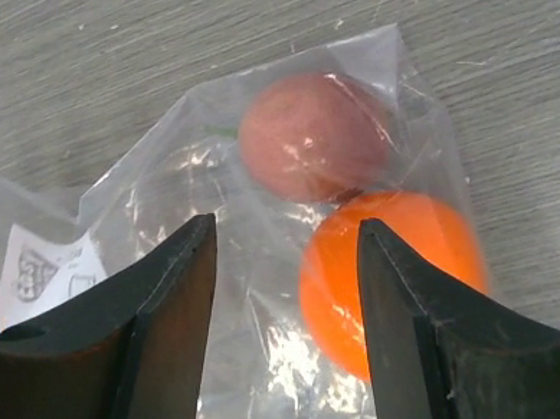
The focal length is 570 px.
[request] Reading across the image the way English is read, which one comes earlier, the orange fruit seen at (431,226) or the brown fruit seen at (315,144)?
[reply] the brown fruit
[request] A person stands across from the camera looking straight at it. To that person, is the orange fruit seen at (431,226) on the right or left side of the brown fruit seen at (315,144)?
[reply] left
